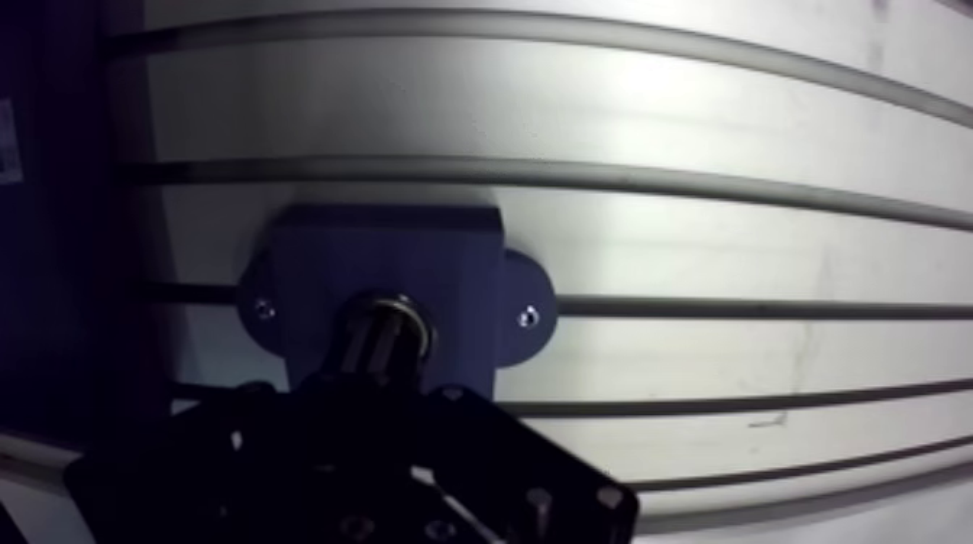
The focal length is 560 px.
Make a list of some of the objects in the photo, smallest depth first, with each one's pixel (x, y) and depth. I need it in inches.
- dark blue mounting box: [490, 306]; 7.0 in
- dark panel: [73, 369]; 8.2 in

